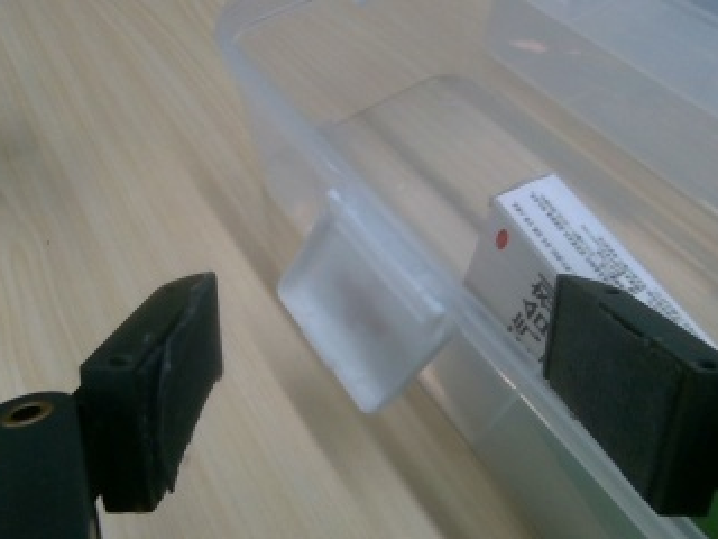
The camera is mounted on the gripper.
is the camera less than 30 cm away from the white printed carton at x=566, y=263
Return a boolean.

true

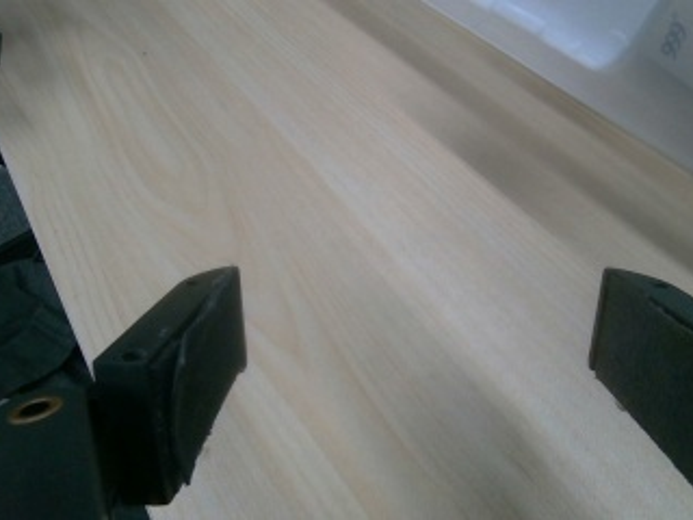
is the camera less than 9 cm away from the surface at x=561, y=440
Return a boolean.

false

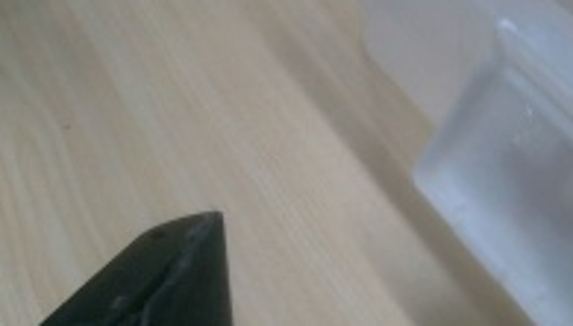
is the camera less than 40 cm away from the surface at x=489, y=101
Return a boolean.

true

